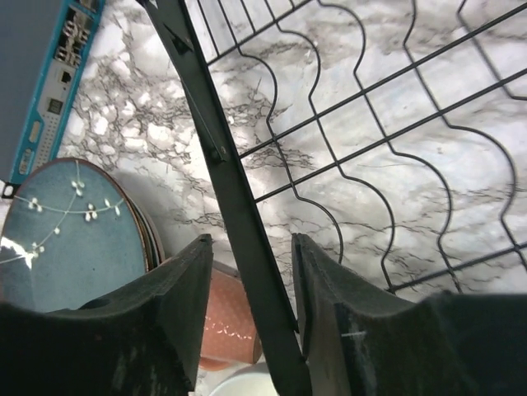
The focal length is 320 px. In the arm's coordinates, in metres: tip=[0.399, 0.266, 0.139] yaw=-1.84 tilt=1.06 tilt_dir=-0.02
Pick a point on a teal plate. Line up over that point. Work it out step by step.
Teal plate: pixel (72, 242)
Spot straight below the gripper: (319, 243)
Error right in the image ≈ -0.239 m
Error up in the image ≈ 0.004 m
Image right, in the arm's axes = (cos(yaw), sin(yaw)) = (cos(-1.84), sin(-1.84)) = (-0.266, -0.964)
Image up, in the arm's axes = (-sin(yaw), cos(yaw)) = (0.964, -0.266)
Move = error right × image right + error up × image up = -0.239 × (-0.266, -0.964) + 0.004 × (0.964, -0.266) = (0.067, 0.229) m
Target = tip + move = (0.399, 0.266) + (0.067, 0.229) = (0.466, 0.495) m
Distance to move = √(0.067² + 0.229²) = 0.239 m
Lined up before moving (within 0.02 m)? 0.239 ≥ 0.02, so no
